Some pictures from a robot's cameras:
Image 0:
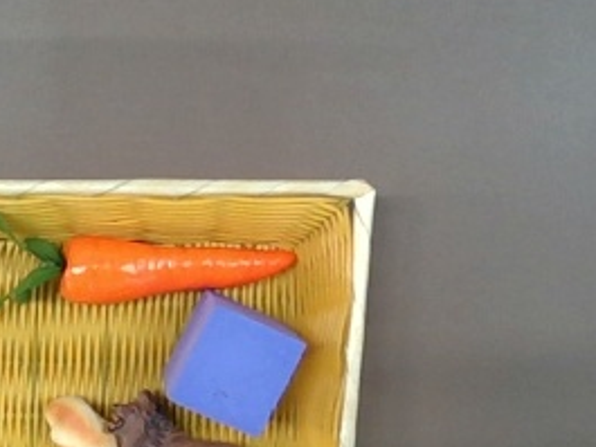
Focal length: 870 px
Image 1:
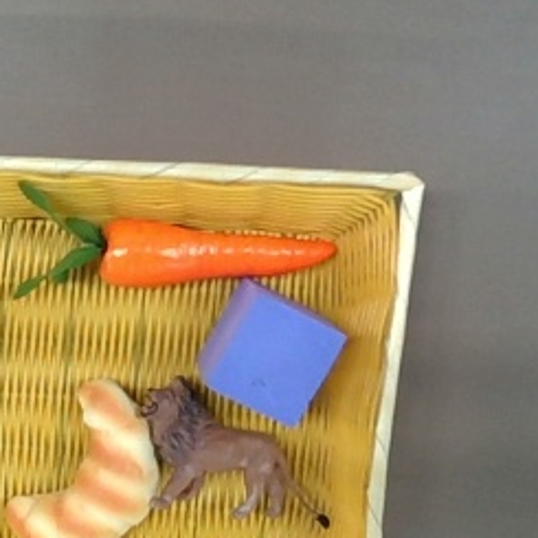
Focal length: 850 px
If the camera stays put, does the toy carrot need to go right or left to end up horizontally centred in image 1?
right
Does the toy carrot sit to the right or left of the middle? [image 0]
left
